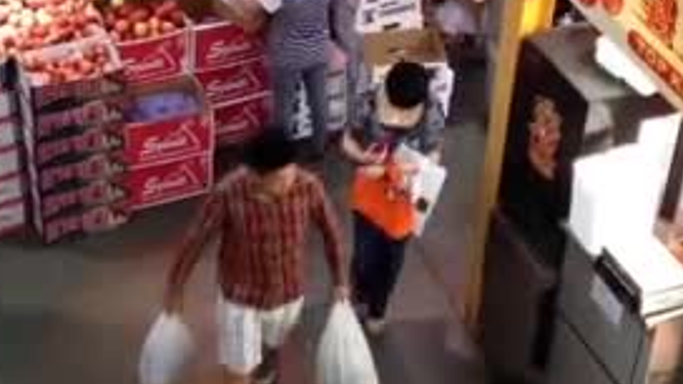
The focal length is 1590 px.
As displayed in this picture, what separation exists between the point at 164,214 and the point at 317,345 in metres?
1.32

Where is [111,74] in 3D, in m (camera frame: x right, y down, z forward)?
(-1.12, -0.57, 7.67)

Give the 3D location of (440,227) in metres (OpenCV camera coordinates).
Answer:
(0.51, 0.18, 8.35)

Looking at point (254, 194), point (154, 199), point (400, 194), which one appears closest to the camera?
point (254, 194)

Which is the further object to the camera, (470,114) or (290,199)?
(470,114)

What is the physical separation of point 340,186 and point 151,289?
1.29m

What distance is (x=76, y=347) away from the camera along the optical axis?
753cm

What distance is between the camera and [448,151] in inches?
350

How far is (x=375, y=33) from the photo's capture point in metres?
8.63

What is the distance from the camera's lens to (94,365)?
7.45 m

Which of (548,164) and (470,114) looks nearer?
(548,164)

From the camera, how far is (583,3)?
6152 millimetres

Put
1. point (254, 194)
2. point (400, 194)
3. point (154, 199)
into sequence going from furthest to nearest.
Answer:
point (154, 199)
point (400, 194)
point (254, 194)

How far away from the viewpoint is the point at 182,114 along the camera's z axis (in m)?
8.10

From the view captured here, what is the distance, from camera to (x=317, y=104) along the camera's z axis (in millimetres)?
8391

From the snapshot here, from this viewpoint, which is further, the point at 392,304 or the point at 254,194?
the point at 392,304

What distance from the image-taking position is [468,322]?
7.65m

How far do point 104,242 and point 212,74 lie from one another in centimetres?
106

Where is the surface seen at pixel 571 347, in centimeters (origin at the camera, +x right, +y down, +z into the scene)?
(95, 64, 676)

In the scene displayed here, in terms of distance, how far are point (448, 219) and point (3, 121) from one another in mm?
2363

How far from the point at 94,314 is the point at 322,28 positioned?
183 centimetres

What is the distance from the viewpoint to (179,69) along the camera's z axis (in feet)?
27.2

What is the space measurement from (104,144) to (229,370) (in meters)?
1.83
